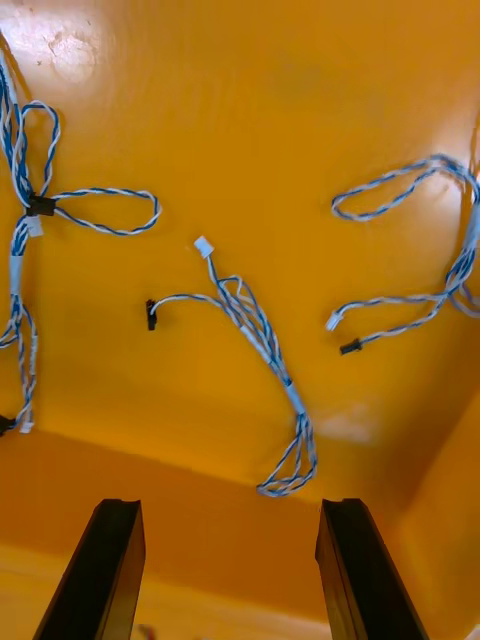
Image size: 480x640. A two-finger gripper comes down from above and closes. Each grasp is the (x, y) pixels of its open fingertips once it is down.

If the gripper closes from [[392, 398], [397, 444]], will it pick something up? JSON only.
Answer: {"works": false, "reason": "misses"}

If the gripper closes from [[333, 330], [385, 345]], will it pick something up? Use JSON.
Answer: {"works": false, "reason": "slips"}

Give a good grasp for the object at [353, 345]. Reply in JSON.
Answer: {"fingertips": [[355, 312], [363, 361]]}

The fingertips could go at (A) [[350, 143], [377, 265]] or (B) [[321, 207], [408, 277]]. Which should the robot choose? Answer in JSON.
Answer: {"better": "A", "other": "slips"}

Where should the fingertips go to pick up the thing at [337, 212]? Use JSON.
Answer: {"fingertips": [[372, 165], [389, 231]]}

